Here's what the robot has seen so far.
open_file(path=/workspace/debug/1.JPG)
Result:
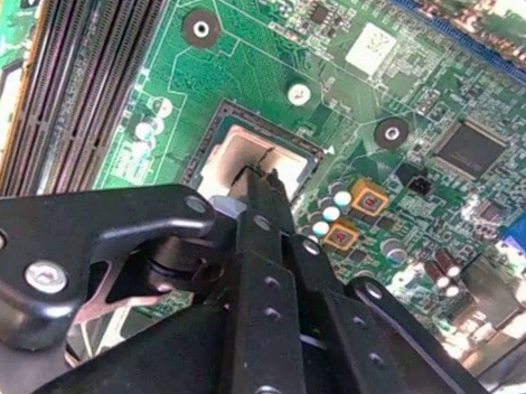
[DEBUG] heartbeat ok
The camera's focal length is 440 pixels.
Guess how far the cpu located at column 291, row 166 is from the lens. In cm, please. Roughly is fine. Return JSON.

{"answer_cm": 16}

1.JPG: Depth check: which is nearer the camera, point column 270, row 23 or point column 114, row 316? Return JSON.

{"answer": "point column 270, row 23"}

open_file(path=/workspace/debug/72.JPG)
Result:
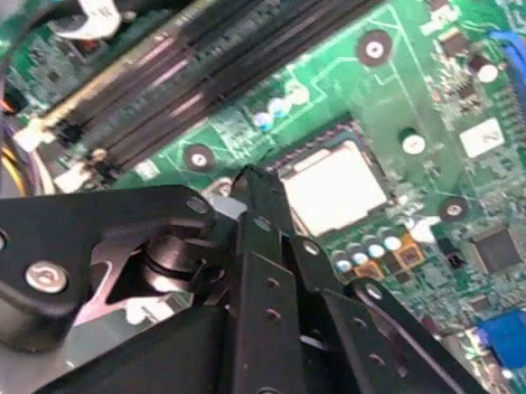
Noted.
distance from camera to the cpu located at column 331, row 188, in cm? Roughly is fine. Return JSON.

{"answer_cm": 18}

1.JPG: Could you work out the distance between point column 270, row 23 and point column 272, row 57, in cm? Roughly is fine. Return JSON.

{"answer_cm": 1}

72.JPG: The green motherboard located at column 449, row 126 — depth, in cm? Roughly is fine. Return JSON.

{"answer_cm": 17}

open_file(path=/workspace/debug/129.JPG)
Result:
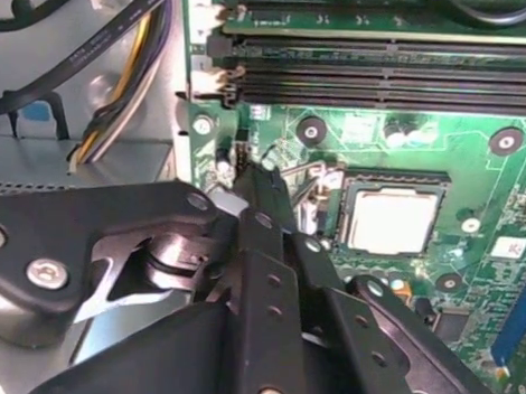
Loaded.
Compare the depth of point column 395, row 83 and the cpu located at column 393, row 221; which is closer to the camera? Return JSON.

{"answer": "point column 395, row 83"}

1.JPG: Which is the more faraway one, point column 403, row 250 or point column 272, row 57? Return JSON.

{"answer": "point column 403, row 250"}

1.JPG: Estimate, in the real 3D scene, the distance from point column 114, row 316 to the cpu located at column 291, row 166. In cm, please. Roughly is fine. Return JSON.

{"answer_cm": 9}

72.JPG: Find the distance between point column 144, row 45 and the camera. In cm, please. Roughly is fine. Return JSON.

{"answer_cm": 12}

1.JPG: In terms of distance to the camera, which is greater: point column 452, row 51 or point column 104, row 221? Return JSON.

{"answer": "point column 452, row 51"}

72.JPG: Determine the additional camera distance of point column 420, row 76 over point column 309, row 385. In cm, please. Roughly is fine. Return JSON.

{"answer_cm": 9}

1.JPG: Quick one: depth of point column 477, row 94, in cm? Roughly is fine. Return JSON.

{"answer_cm": 16}

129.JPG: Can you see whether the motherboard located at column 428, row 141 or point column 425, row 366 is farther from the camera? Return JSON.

{"answer": "motherboard located at column 428, row 141"}

